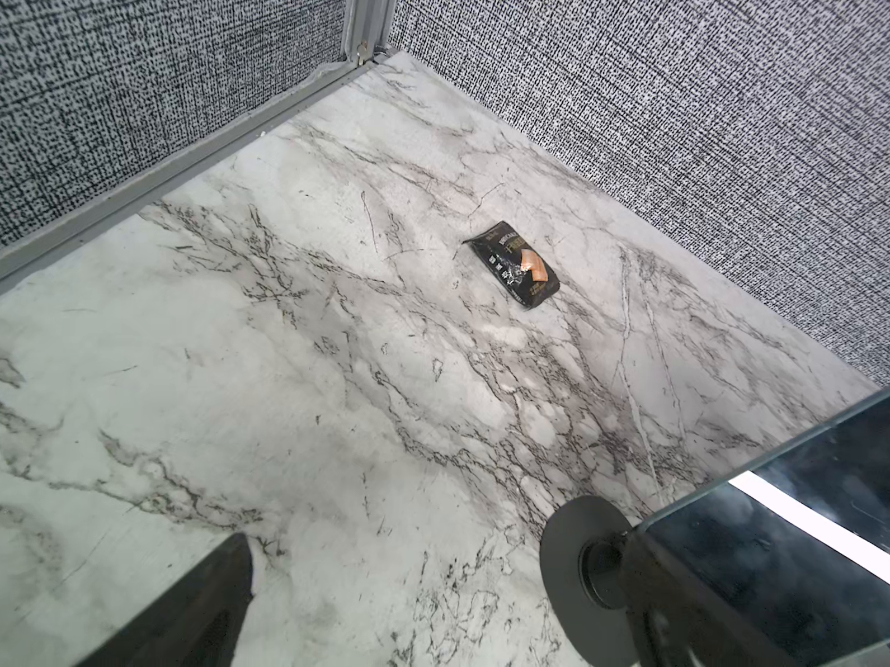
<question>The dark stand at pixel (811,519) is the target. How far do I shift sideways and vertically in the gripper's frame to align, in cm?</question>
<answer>right: 15.6, then down: 4.4</answer>
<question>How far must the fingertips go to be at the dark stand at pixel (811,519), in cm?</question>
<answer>16.7</answer>
